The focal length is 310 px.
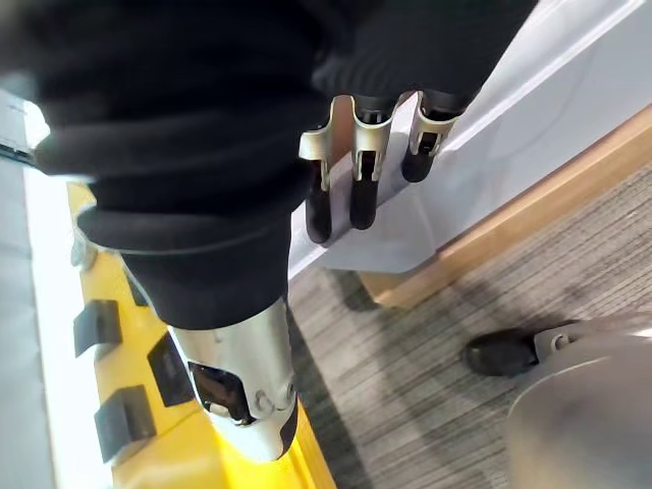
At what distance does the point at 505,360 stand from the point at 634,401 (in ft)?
1.210

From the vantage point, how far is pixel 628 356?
192mm

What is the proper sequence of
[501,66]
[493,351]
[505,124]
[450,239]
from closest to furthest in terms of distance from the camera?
[501,66] < [505,124] < [450,239] < [493,351]

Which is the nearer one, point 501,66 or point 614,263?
point 501,66

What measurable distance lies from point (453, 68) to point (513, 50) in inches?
4.64

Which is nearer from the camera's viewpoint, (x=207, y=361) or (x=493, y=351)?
(x=207, y=361)

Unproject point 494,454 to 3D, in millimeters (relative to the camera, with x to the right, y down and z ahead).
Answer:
(287, 322, 497)

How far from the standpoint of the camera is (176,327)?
0.070 meters

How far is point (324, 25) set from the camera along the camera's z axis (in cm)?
4.7

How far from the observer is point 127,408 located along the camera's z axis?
59.8 centimetres

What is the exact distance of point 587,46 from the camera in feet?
0.473

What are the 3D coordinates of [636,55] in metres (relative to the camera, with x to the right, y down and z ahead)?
(0.199, -0.126, 0.185)

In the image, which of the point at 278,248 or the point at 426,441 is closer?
the point at 278,248

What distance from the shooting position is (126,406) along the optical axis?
599 millimetres

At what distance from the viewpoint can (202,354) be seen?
2.87 inches

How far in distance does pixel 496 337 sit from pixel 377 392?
24.0cm

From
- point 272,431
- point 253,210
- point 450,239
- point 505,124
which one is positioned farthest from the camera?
point 450,239

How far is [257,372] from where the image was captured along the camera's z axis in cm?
7.9

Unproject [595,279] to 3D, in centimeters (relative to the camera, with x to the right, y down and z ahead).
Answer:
(43.5, 3.7, 47.9)

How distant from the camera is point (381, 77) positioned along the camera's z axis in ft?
0.196

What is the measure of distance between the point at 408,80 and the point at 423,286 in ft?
1.546

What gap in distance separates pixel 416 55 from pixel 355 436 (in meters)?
0.678

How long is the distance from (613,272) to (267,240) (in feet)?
2.035
